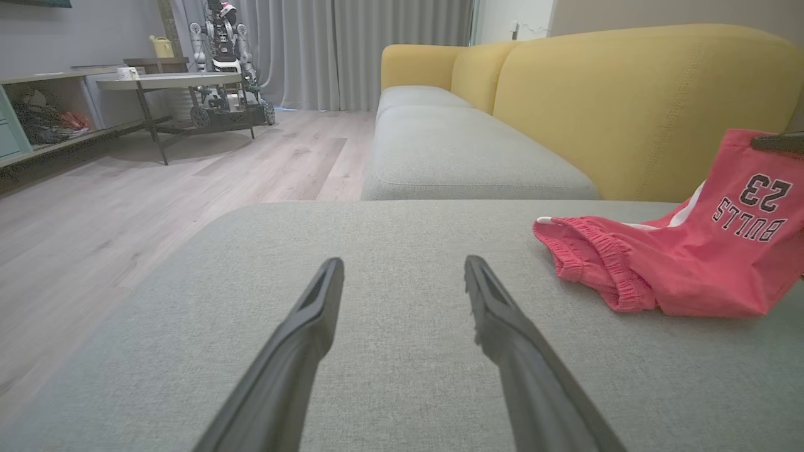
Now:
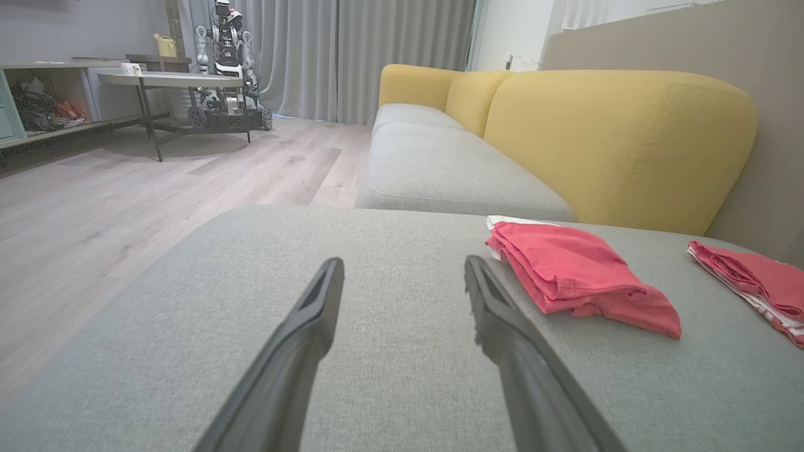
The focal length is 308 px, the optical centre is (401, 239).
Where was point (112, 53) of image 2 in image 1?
[110, 59]
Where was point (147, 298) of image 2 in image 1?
[135, 320]
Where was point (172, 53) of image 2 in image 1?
[169, 53]
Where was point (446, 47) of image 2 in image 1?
[448, 23]
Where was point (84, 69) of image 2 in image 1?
[82, 77]
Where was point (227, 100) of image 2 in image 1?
[228, 97]
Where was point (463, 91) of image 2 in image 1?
[468, 66]
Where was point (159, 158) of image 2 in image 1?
[165, 161]
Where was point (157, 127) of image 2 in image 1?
[160, 130]
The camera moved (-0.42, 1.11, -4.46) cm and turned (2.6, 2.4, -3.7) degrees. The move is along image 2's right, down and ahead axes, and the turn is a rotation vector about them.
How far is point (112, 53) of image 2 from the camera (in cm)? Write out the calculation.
Match in image 1: (110, 59)
Lens distortion: too large to triangulate
Depth by eye ~ 223.9 cm
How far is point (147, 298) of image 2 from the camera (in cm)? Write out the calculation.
Match in image 1: (135, 320)
Lens distortion: too large to triangulate
Depth by eye ~ 31.1 cm
